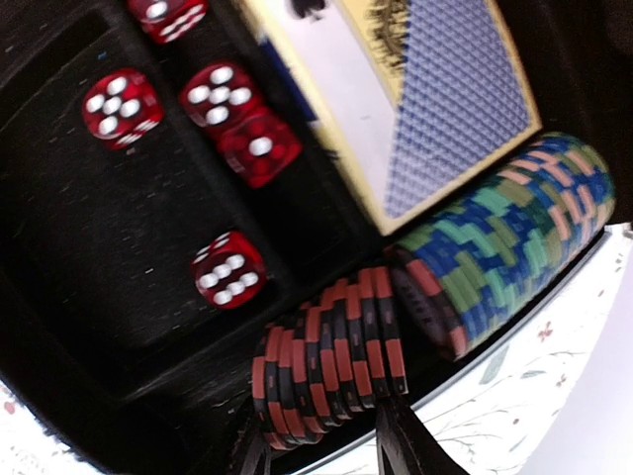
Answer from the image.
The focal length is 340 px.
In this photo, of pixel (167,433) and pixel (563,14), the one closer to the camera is pixel (563,14).
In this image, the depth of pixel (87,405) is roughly 7.7 centimeters.
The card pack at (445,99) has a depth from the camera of 8.0 centimeters.
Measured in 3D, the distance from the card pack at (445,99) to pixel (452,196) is 2.6 centimeters.
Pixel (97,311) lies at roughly 9.0 centimeters from the camera.
